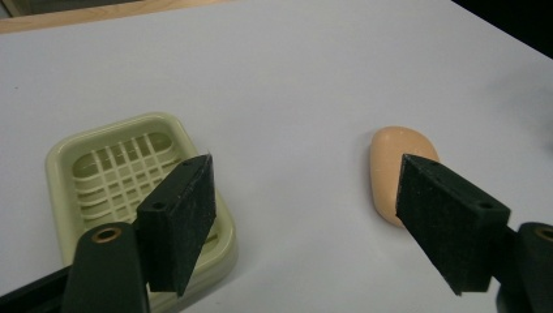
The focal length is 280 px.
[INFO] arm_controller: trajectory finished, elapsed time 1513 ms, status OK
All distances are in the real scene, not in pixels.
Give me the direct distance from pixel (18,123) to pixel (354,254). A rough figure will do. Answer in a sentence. The distance from pixel (18,123) to pixel (354,254) is 275 millimeters.
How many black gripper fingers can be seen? two
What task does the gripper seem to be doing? It seems to be about to pick up the soap and put it in the dish.
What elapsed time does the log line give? 1513 ms
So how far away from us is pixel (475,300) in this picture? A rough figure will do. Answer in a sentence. The depth of pixel (475,300) is 183 millimeters.
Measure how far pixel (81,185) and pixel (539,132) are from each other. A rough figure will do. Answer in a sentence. Between pixel (81,185) and pixel (539,132), the distance is 416 millimeters.
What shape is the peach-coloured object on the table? a rounded oval
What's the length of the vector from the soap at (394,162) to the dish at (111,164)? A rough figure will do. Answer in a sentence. The distance from the soap at (394,162) to the dish at (111,164) is 206 millimeters.
